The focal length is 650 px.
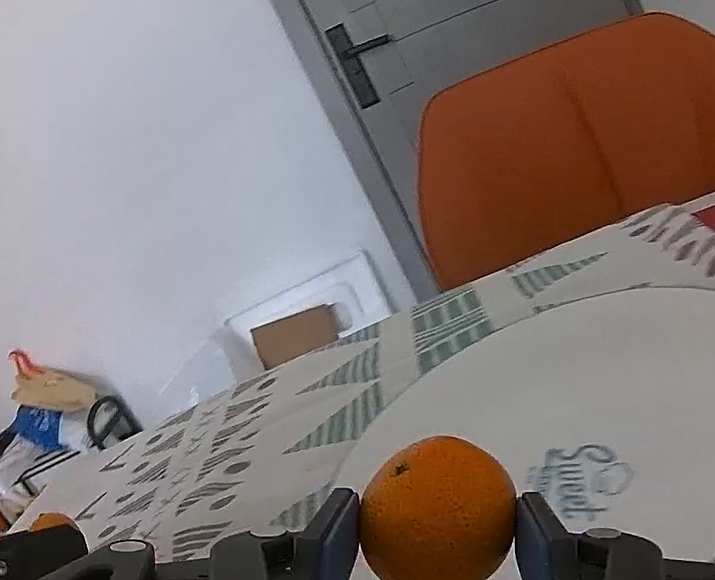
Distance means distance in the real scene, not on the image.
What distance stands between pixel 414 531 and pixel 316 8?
1.680 m

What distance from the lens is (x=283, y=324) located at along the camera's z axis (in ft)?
5.956

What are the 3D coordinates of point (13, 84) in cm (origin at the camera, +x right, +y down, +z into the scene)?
(-107.3, -64.7, 172.9)

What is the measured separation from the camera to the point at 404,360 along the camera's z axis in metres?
0.452

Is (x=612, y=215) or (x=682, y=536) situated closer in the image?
(x=682, y=536)

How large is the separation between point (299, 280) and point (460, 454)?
5.629ft

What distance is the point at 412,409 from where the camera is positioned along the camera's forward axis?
12.52 inches

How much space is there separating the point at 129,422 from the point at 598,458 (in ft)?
6.405

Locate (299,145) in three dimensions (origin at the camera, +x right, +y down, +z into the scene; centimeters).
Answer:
(-16.1, -39.0, 171.4)

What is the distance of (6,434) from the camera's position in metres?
1.950

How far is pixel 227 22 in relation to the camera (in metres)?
1.631

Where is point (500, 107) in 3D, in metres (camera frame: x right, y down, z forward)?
(0.169, -0.225, 0.756)

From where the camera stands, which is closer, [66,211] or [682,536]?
[682,536]

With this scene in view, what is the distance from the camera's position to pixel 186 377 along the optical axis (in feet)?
5.736

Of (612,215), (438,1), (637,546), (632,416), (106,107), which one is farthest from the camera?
(106,107)

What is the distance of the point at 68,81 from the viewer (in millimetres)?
1716

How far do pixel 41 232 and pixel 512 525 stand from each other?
6.678 feet

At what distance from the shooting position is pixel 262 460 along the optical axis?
42.0cm

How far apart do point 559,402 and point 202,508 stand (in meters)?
0.227

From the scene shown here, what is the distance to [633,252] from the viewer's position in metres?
0.439

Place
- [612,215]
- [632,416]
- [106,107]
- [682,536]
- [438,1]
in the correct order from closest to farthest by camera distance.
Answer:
1. [682,536]
2. [632,416]
3. [612,215]
4. [438,1]
5. [106,107]

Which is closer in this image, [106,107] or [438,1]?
[438,1]

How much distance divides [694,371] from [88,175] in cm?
185.1
